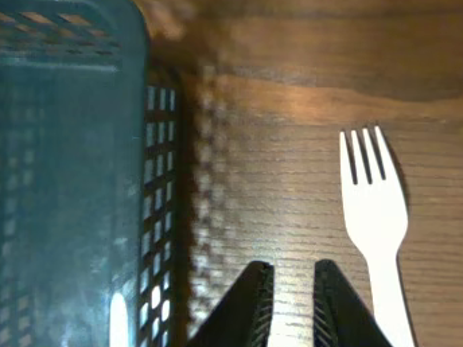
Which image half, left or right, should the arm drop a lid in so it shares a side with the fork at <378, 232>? right
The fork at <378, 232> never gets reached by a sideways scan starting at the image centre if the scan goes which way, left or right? left
